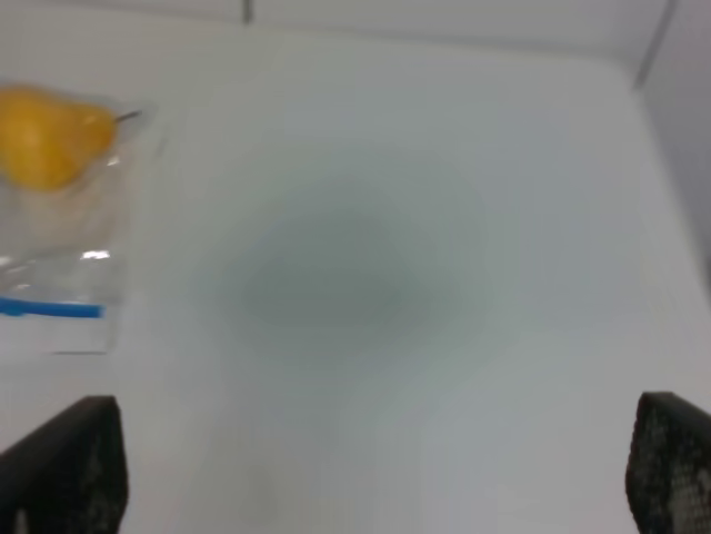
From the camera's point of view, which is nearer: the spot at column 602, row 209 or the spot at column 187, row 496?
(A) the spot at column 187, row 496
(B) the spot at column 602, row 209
(A) the spot at column 187, row 496
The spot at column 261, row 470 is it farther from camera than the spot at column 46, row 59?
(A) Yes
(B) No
(B) No
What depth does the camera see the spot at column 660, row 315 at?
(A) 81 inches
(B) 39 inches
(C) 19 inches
(C) 19 inches
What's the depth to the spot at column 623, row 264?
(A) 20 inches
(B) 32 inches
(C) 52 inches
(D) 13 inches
(A) 20 inches
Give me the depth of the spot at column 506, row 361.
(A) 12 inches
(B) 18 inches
(B) 18 inches
